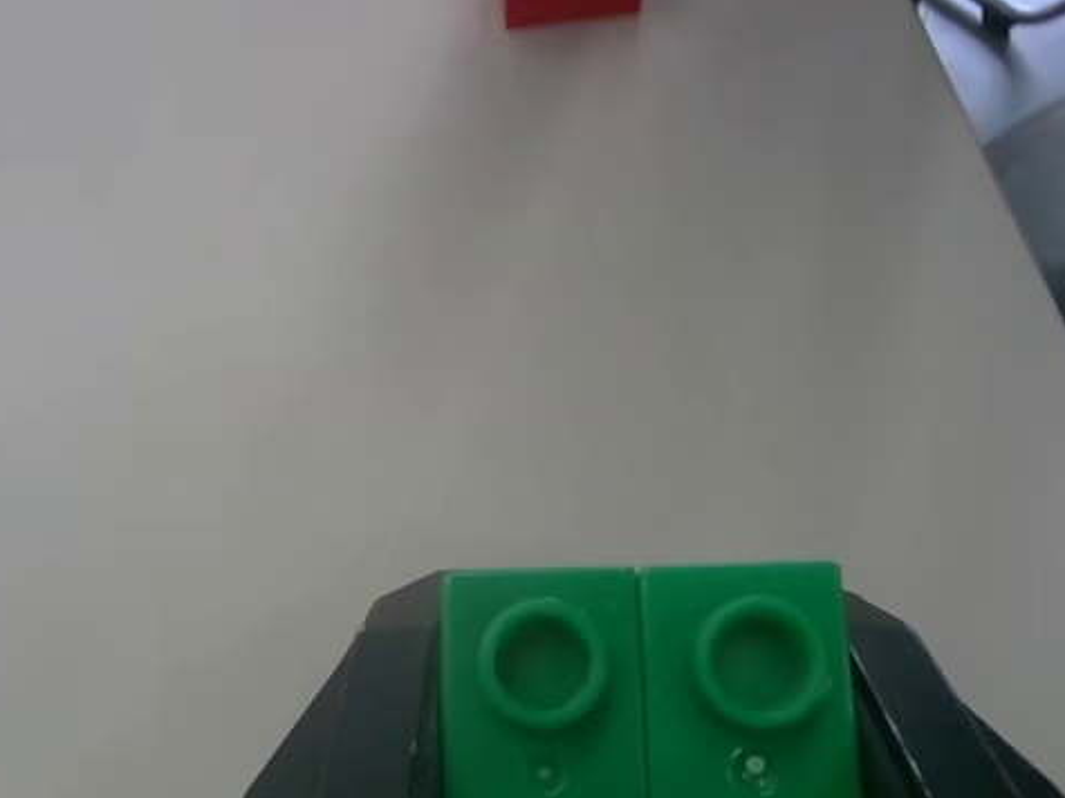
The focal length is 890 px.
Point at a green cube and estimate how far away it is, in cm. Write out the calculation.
Location: (541, 704)
Opposite edges: (444, 786), (644, 779)
Size in pixels = √((644 − 444)² + (786 − 779)²) = 200 px
Real size ≈ 1.6 cm
Depth = focal length × real size ÷ size in pixels = 890 × 1.6 ÷ 200 = 7.1 cm
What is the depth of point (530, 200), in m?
0.165
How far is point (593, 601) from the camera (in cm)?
7.4
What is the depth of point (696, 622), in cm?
7.2
